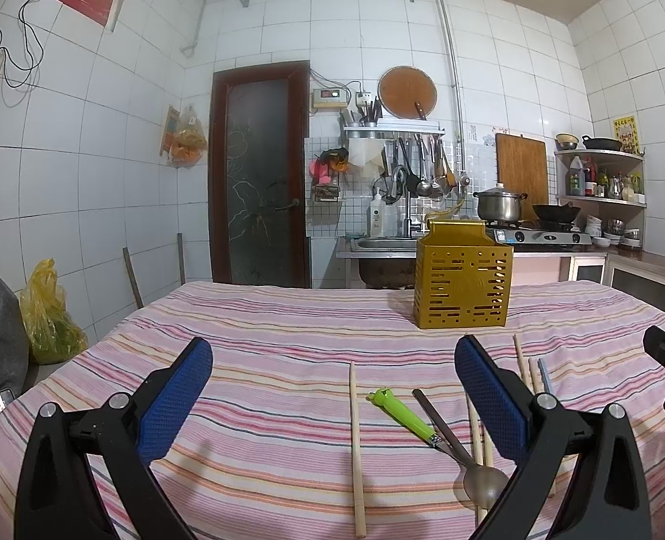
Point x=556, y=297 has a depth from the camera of 49.1 cm.
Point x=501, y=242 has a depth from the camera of 119.2 cm.
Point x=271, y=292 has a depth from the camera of 60.5 cm.
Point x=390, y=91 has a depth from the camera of 153.0 cm.
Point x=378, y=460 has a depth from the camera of 19.1 cm.
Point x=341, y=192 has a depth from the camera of 168.5 cm.
